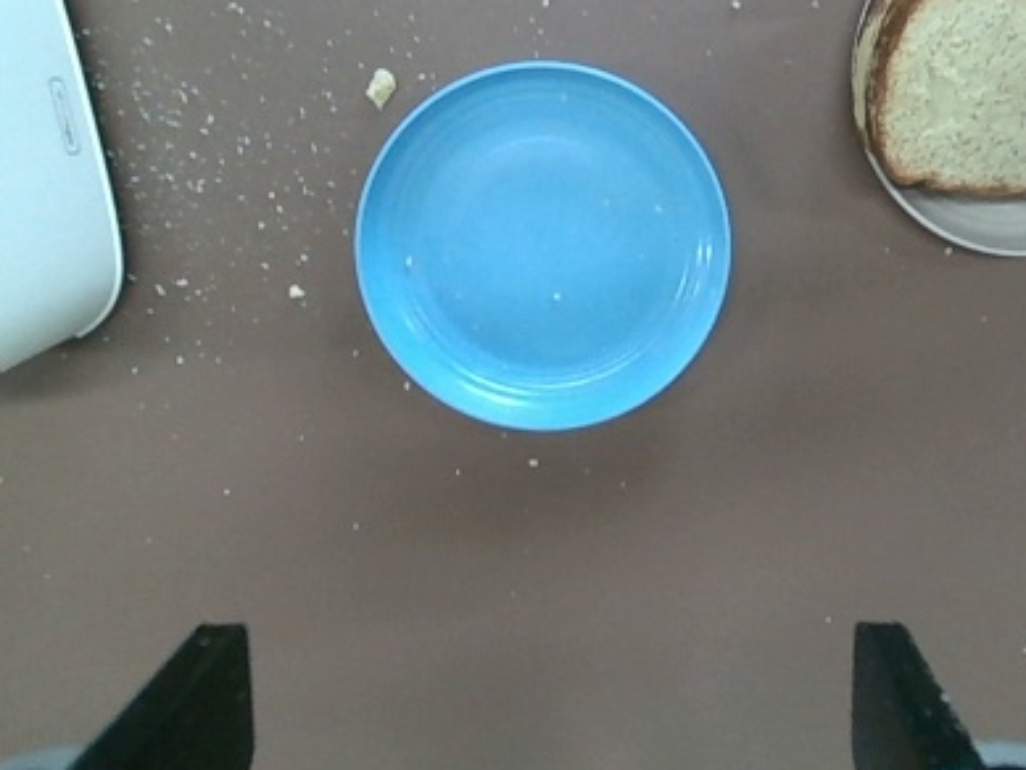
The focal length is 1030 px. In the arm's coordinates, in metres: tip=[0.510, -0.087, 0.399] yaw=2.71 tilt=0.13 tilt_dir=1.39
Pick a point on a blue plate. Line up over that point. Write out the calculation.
Blue plate: pixel (544, 214)
Going straight down, the gripper lands at: (577, 215)
Gap right in the picture ≈ -0.018 m
Gap up in the picture ≈ 0.001 m
Picture right, in the arm's axes = (cos(yaw), sin(yaw)) = (cos(2.71), sin(2.71)) = (-0.908, 0.418)
Picture up, in the arm's axes = (-sin(yaw), cos(yaw)) = (-0.418, -0.908)
Move = gap right × picture right + gap up × picture up = -0.018 × (-0.908, 0.418) + 0.001 × (-0.418, -0.908) = (0.016, -0.008) m
New position = tip + move = (0.510, -0.087) + (0.016, -0.008) = (0.526, -0.095) m
Distance to move = √(0.016² + (-0.008)²) = 0.018 m
Lined up before the move (within 0.02 m)? 0.018 < 0.02, so yes
